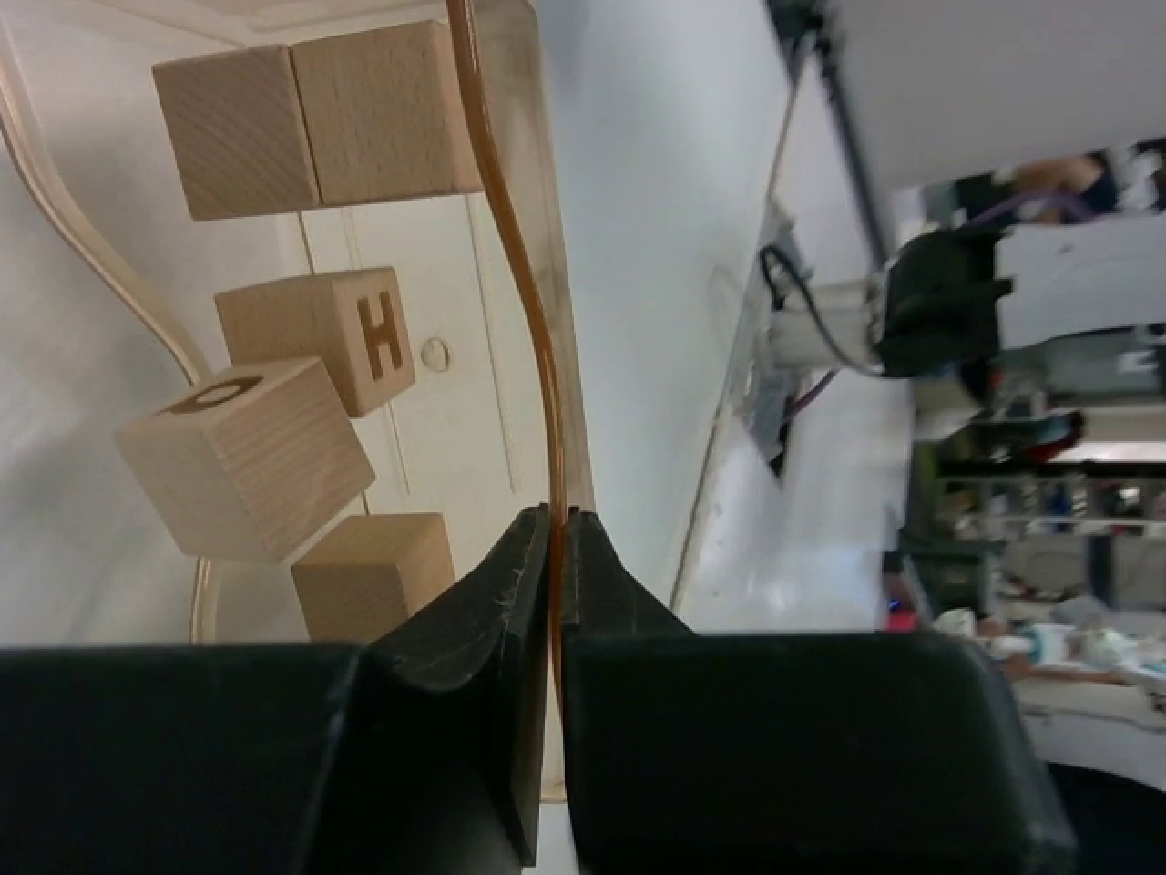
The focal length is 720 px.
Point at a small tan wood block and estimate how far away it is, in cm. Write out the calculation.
Pixel: (374, 569)
Endpoints: (299, 595), (451, 557)
Size in the image = √((451 − 299)² + (595 − 557)²) = 157 px
Physical size ≈ 3.6 cm
Distance = focal length × physical size / size in the image = 720 × 3.6 / 157 = 16.5 cm
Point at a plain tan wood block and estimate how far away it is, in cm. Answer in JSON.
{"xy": [232, 113], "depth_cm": 14.4}
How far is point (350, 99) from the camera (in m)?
0.14
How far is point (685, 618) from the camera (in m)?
0.42
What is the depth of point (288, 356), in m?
0.15
